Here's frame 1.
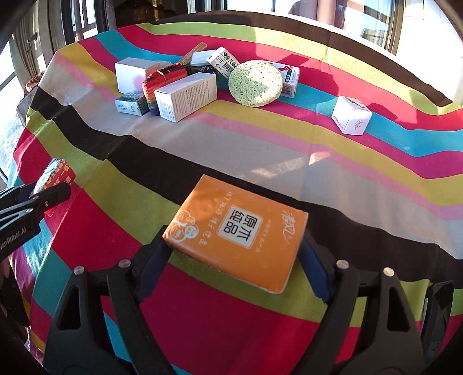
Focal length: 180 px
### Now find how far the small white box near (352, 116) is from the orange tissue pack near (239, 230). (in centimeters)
20.7 centimetres.

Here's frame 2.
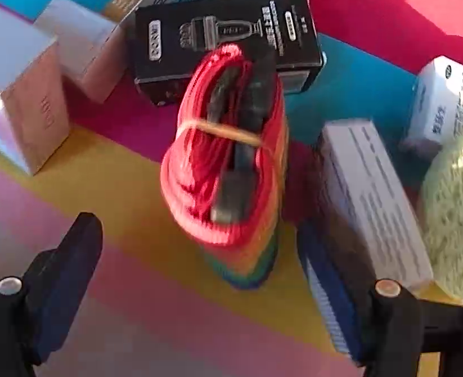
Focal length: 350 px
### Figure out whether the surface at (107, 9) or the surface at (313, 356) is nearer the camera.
The surface at (313, 356).

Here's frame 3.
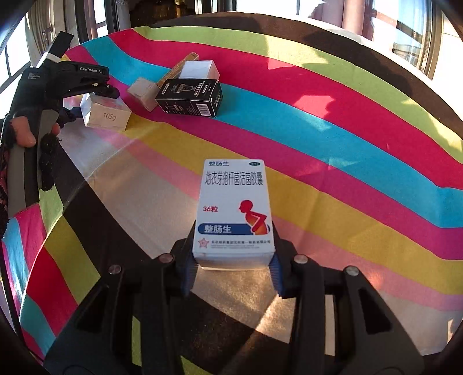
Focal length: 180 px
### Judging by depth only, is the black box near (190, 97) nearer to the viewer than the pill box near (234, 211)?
No.

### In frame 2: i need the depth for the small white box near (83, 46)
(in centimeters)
13.3 centimetres.

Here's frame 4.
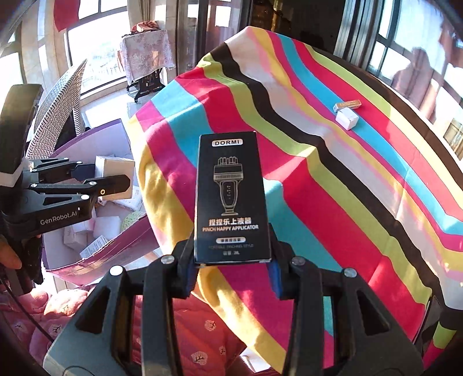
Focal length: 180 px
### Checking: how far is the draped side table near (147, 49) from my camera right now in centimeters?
116.9 centimetres.

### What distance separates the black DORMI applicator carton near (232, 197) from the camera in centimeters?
9.9 centimetres.

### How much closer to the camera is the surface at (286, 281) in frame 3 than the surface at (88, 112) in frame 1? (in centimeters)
15.1 centimetres.

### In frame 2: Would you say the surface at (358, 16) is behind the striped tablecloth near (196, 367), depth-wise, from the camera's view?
Yes.

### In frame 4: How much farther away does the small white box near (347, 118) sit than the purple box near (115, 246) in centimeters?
16.2 centimetres.

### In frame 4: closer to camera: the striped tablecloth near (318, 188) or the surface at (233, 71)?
The striped tablecloth near (318, 188).

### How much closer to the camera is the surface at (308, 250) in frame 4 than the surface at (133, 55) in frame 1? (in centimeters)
12.2 centimetres.

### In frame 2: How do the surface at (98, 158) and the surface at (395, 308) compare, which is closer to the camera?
The surface at (395, 308).

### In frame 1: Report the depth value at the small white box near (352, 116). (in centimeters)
18.3 centimetres.

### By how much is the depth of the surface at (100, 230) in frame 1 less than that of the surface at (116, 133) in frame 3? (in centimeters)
9.9 centimetres.

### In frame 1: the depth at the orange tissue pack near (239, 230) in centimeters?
9.5 centimetres.

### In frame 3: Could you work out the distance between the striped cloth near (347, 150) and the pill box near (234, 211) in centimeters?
16.9 centimetres.

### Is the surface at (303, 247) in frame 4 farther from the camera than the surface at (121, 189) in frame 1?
Yes.

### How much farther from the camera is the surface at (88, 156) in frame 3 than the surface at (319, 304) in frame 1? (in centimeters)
10.0 centimetres.

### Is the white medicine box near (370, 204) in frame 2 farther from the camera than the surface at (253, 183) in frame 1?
No.

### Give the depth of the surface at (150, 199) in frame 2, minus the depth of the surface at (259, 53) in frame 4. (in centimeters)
-19.6 centimetres.

